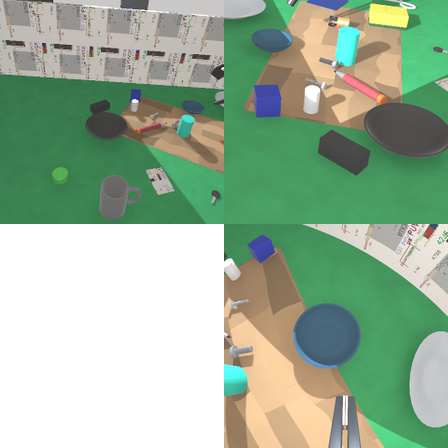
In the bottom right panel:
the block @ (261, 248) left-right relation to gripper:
Left
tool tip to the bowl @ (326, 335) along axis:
10.2 centimeters
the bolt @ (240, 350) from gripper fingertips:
17.0 centimeters
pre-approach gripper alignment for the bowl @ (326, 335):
Left: 2.8 centimeters and up: 0.9 centimeters
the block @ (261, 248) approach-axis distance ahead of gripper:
17.9 centimeters
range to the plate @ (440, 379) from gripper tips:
19.9 centimeters
